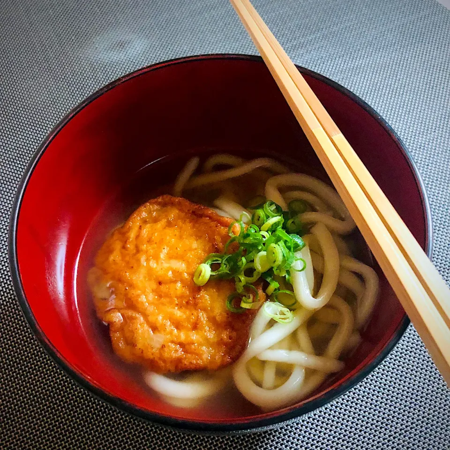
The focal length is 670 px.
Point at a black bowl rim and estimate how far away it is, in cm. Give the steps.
Position in the image: (162, 417)
Endpoints: (14, 286), (431, 250)
Size in pixels = √((431 − 14)² + (286 − 250)²) = 419 px
True size ≈ 13.3 cm
Distance = focal length × true size / size in pixels = 670 × 13.3 / 419 = 21.3 cm
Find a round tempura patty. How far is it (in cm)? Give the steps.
Position in the image: (168, 289)
Endpoints: (145, 204), (190, 368)
Size in pixels = √((190 − 145)² + (368 − 204)²) = 170 px
True size ≈ 6.7 cm
Distance = focal length × true size / size in pixels = 670 × 6.7 / 170 = 26.4 cm
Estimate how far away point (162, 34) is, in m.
0.34
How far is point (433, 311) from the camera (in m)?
0.20
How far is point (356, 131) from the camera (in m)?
0.25
